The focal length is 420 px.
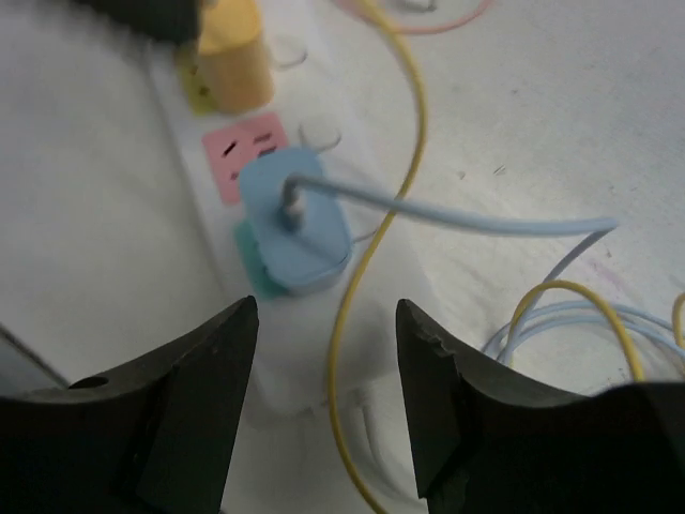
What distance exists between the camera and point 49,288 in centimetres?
19.2

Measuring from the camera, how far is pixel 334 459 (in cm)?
18.3

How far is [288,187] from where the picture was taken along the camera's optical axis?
0.387 ft

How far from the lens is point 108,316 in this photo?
19.0cm

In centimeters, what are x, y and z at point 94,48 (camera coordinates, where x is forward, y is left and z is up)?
(21.2, 12.7, 11.0)

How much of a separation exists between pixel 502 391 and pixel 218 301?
14.7 cm

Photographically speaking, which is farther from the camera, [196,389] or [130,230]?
[130,230]

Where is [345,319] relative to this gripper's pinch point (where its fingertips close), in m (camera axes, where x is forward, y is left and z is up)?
(0.023, -0.007, -0.006)

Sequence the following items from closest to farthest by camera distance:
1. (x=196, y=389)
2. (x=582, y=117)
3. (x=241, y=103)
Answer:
(x=196, y=389) < (x=241, y=103) < (x=582, y=117)

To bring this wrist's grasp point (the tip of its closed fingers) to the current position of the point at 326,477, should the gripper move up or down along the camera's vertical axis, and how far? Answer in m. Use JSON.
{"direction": "down", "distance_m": 0.077}

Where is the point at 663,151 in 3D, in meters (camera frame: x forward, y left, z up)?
(0.213, -0.164, 0.057)

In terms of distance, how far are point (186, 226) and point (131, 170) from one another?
0.131ft

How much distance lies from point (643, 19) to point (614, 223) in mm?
118

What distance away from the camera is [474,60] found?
0.218 metres

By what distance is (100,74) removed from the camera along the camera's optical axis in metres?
0.210

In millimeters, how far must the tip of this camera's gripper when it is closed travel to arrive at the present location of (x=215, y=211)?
66

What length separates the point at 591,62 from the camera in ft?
0.721

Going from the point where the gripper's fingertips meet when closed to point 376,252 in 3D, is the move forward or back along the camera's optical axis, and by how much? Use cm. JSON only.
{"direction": "forward", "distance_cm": 3.1}

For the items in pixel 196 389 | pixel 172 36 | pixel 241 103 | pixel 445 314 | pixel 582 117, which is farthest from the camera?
pixel 582 117

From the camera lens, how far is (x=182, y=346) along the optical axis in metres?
0.100

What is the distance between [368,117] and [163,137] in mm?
102

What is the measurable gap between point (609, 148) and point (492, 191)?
0.067 meters

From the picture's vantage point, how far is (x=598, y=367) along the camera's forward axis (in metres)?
0.193

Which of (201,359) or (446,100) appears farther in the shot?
(446,100)

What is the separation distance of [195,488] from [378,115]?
179mm

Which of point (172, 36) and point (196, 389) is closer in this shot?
point (172, 36)

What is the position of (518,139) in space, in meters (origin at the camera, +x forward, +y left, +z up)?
(0.211, -0.089, 0.063)
